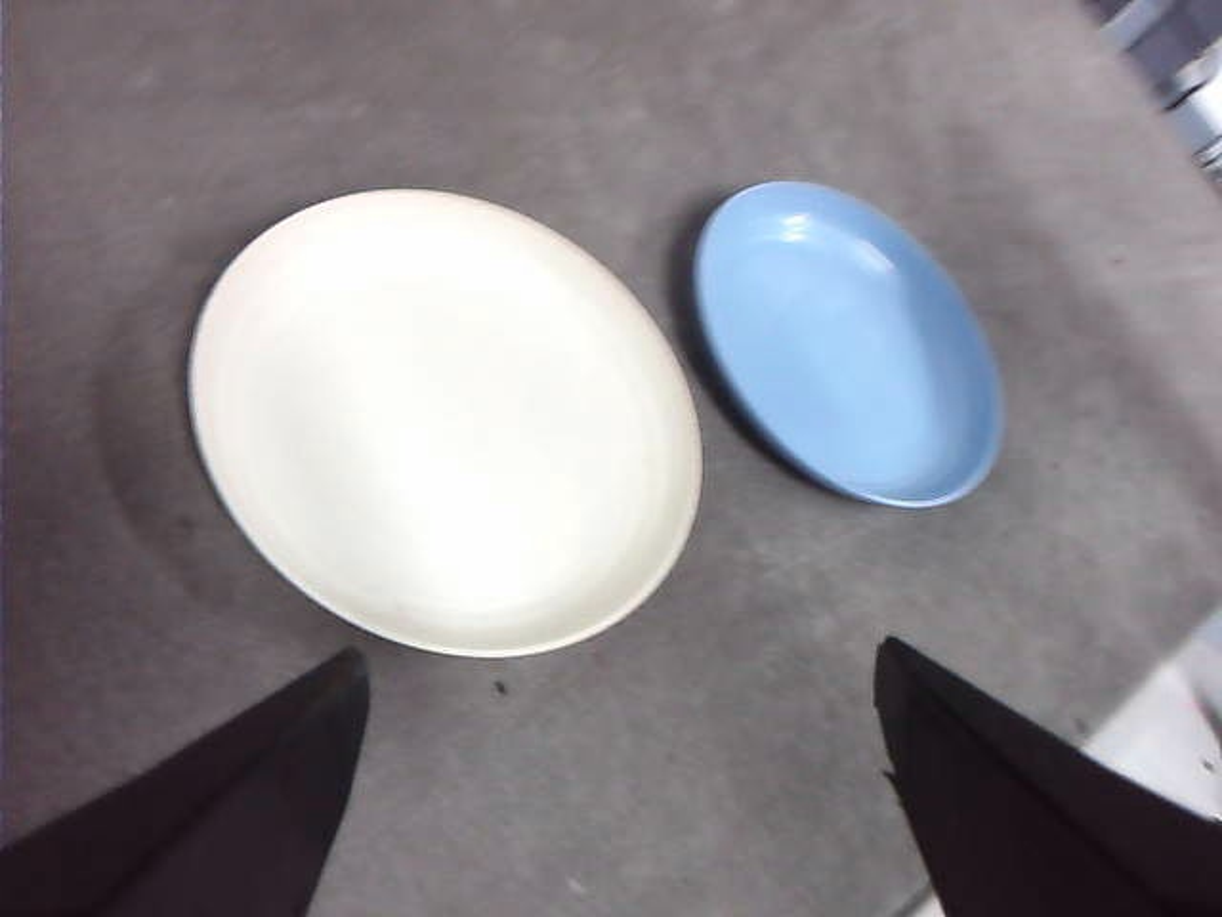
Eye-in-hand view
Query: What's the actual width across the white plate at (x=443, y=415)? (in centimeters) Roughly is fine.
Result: 20 centimeters.
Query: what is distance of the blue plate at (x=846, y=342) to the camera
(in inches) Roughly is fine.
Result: 20 inches.
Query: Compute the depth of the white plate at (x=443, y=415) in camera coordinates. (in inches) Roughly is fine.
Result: 14 inches.
